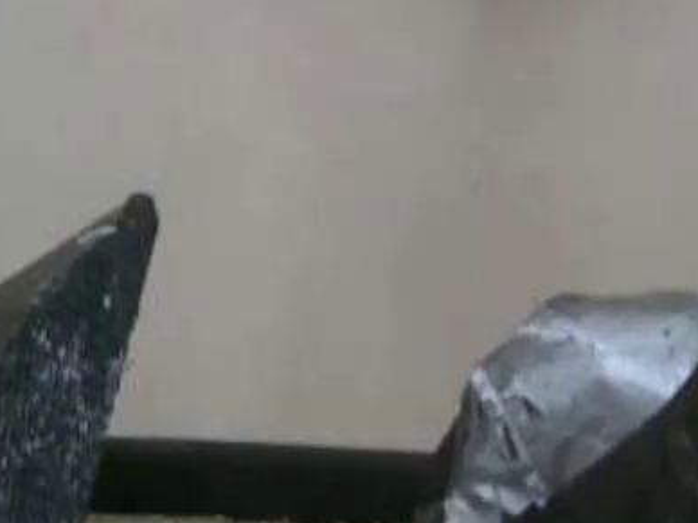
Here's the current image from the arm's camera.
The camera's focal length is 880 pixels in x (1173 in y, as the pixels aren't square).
Question: What is the direct line distance between pixel (139, 407) and pixel (180, 128)? Measure in m. Just the number.
Answer: 0.183

Question: the depth at pixel (414, 200)? Measure in m. Just the number.
Answer: 0.574

Question: Is pixel (180, 128) more in the foreground than pixel (438, 340)?
Answer: Yes

Question: How far into the scene is pixel (191, 33), counting from the camera? Measure in m. Just the number.
Answer: 0.511

Question: Does pixel (358, 390) sit beyond the 0.44 m mark from the camera?
Answer: Yes

